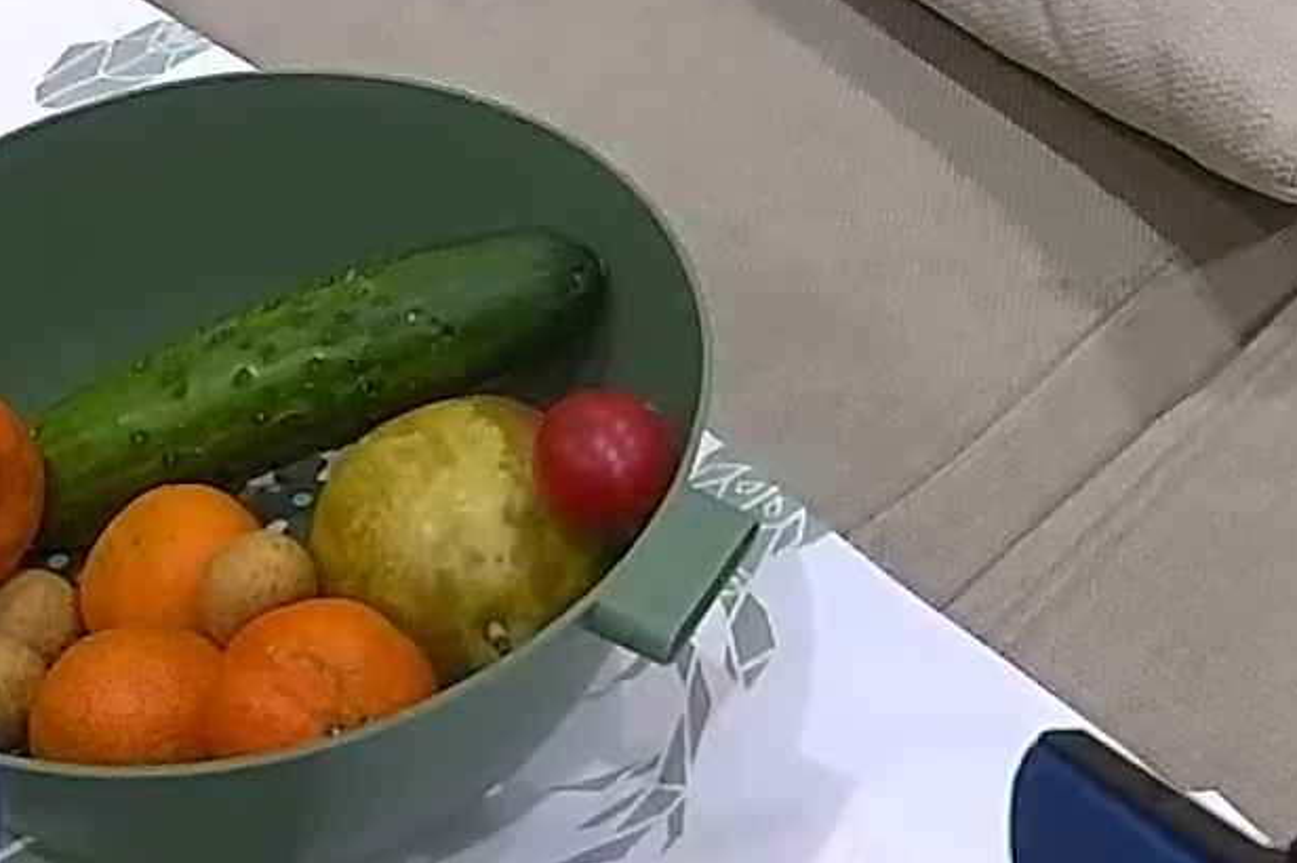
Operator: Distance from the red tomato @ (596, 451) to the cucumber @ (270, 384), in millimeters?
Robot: Around 85 millimetres.
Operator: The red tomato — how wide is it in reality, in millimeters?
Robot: Around 27 millimetres.
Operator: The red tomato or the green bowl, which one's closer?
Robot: The red tomato.
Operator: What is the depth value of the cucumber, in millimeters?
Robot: Around 339 millimetres.
